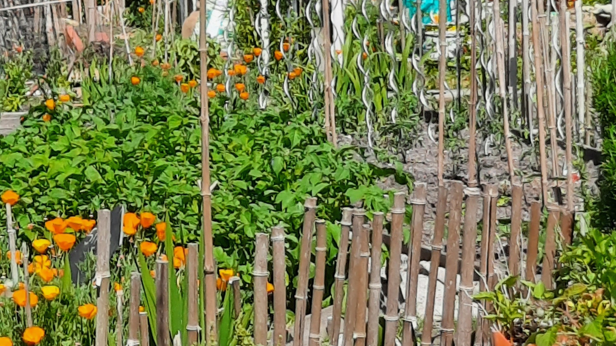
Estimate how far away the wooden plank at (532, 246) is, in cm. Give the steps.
Edges: (535, 201), (529, 281)
True span ≈ 31.2 cm
Apparent span = √((535 − 529)² + (281 − 201)²) = 80 px
Focal length ≈ 1190 px
Depth = focal length × true span ÷ apparent span = 1190 × 31.2 ÷ 80 = 464.1 cm
